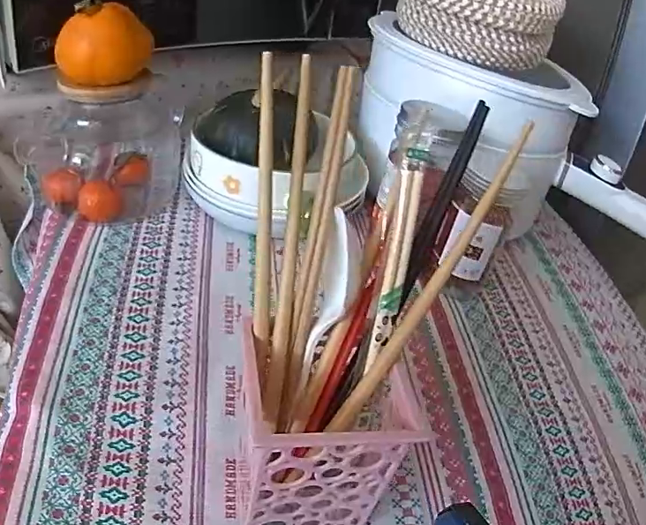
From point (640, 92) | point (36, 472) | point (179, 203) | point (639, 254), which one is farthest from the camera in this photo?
point (639, 254)

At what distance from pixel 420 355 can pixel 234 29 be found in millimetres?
409

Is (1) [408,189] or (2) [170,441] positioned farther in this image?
(2) [170,441]

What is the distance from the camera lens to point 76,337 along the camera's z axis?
351 mm

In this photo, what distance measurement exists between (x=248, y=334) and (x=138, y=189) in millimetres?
274

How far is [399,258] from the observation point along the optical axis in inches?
9.95

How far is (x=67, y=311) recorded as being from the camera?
36.8 centimetres

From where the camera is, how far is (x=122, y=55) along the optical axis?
1.286 feet

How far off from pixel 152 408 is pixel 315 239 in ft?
0.520

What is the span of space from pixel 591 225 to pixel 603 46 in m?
0.244

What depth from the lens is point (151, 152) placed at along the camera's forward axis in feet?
1.545

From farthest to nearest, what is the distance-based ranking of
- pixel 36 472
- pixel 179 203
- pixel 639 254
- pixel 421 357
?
pixel 639 254 → pixel 179 203 → pixel 421 357 → pixel 36 472

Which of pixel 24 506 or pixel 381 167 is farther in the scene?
pixel 381 167

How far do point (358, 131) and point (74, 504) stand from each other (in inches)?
17.88

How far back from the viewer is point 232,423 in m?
0.326

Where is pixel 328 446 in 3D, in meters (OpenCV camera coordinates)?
(0.004, 0.074, 0.212)

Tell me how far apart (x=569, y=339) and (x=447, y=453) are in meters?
0.206

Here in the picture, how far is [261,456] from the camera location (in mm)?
216

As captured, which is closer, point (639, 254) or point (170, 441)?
point (170, 441)

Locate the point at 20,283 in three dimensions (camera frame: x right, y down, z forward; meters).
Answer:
(-0.333, 0.015, 0.536)

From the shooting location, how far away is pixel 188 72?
591 mm

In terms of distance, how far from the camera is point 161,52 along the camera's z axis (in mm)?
546

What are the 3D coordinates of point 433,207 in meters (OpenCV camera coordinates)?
(0.056, -0.028, 0.268)
